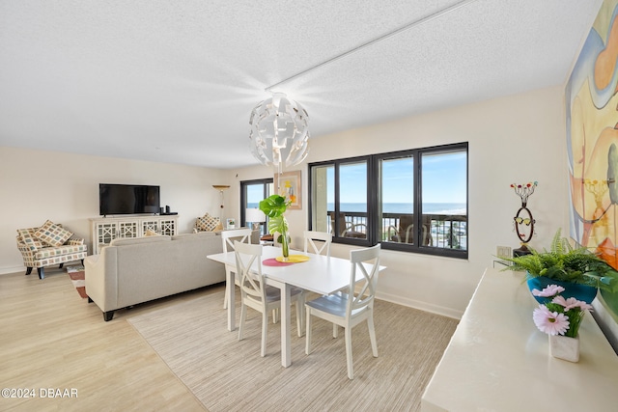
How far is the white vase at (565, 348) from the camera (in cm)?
86.9
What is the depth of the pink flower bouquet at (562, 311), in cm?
86.8
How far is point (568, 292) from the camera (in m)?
0.99
